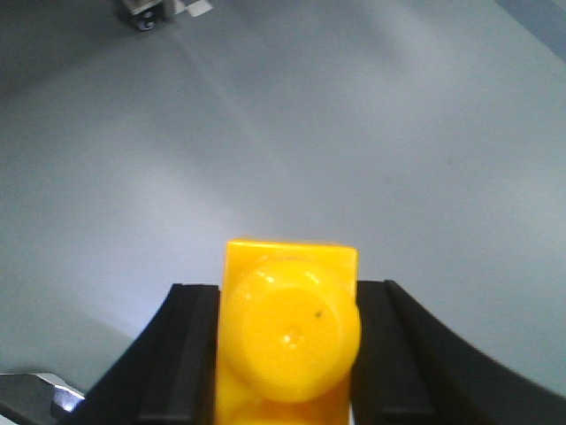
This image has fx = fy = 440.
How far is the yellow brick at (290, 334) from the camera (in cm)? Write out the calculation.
Physical size: about 3.5 cm
Opposite edges: (218, 331), (360, 337)
Apparent size = sqrt((360 - 218)^2 + (337 - 331)^2) = 142 px
Distance = focal length * physical size / apparent size = 440 * 3.5 / 142 = 10.8 cm
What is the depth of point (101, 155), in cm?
118.3
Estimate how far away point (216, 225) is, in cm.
115.9
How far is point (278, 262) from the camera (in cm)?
11.5
